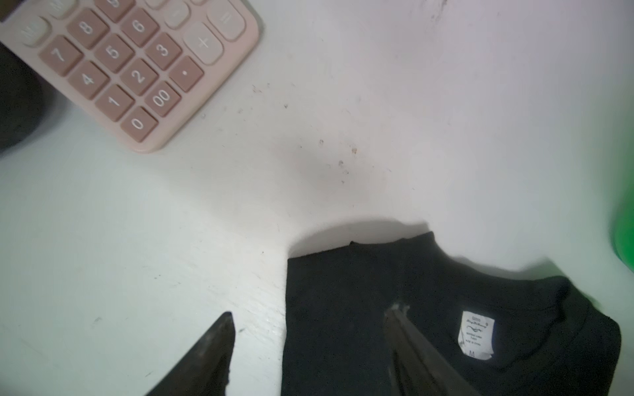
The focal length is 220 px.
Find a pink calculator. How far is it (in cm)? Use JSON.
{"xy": [130, 68], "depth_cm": 13.8}
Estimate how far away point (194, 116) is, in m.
0.161
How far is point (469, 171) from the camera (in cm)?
19.2
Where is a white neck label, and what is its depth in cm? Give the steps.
Location: (476, 334)
Edges: (474, 357), (481, 315)
Span in pixels = √((481 - 474)² + (357 - 315)²) = 43 px
True span ≈ 3.7 cm
Depth = focal length × true span / span in pixels = 220 × 3.7 / 43 = 18.9 cm
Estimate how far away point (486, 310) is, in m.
0.194
